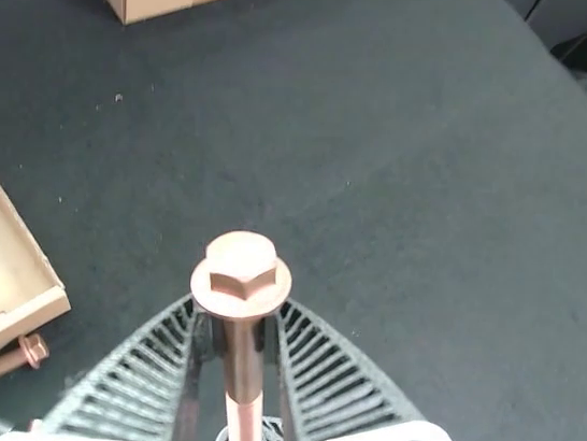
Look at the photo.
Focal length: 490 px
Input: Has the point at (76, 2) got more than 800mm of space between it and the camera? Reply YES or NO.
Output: NO
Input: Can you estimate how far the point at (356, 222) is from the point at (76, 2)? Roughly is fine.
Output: Approximately 265mm
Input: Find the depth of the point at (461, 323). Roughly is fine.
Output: Approximately 376mm
